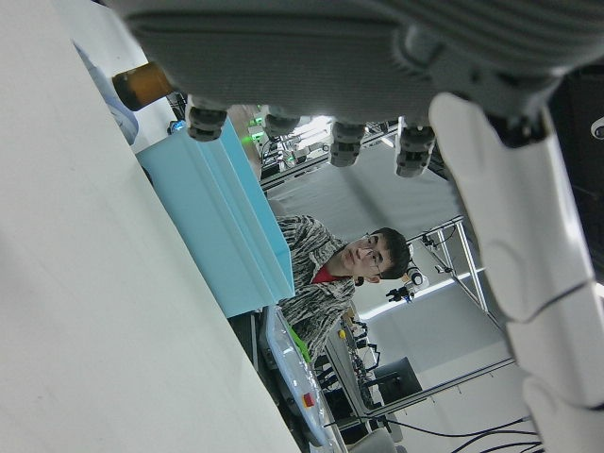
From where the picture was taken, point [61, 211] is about 15.8 inches away.
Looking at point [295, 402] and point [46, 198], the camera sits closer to point [46, 198].
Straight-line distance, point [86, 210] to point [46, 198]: 2.2 inches.
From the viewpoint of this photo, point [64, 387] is 12.5 inches away.
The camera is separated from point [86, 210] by 17.4 inches.
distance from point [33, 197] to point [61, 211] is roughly 1.4 inches
